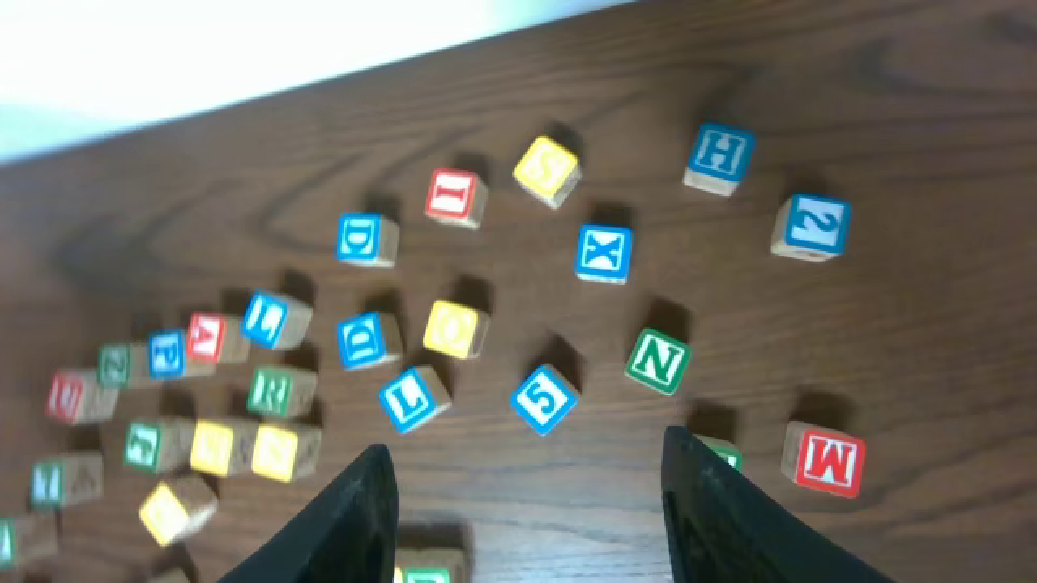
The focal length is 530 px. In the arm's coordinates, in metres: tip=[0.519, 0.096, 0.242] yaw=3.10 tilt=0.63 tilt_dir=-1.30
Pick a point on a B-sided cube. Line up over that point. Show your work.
B-sided cube: at (812, 225)
Going straight down, the gripper lands at: (599, 408)
Offset right in the image ≈ 0.121 m
Offset up in the image ≈ 0.102 m
Image right, in the arm's axes = (cos(yaw), sin(yaw)) = (cos(3.10), sin(3.10)) = (-0.999, 0.042)
Image up, in the arm's axes = (-sin(yaw), cos(yaw)) = (-0.042, -0.999)
Move = offset right · image right + offset up · image up = 0.121 · (-0.999, 0.042) + 0.102 · (-0.042, -0.999) = (-0.125, -0.097) m
New position = tip + move = (0.519, 0.096) + (-0.125, -0.097) = (0.394, -0.001) m
Distance to move = √((-0.125)² + (-0.097)²) = 0.158 m
Lined up before the move (within 0.02 m)? 0.158 ≥ 0.02, so no
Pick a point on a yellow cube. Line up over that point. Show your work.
Yellow cube: at (456, 331)
Going straight down, the gripper lands at: (599, 408)
Offset right in the image ≈ -0.085 m
Offset up in the image ≈ 0.047 m
Image right, in the arm's axes = (cos(yaw), sin(yaw)) = (cos(3.10), sin(3.10)) = (-0.999, 0.042)
Image up, in the arm's axes = (-sin(yaw), cos(yaw)) = (-0.042, -0.999)
Move = offset right · image right + offset up · image up = -0.085 · (-0.999, 0.042) + 0.047 · (-0.042, -0.999) = (0.083, -0.051) m
New position = tip + move = (0.519, 0.096) + (0.083, -0.051) = (0.602, 0.045) m
Distance to move = √(0.083² + (-0.051)²) = 0.097 m
Lined up before the move (within 0.02 m)? 0.097 ≥ 0.02, so no
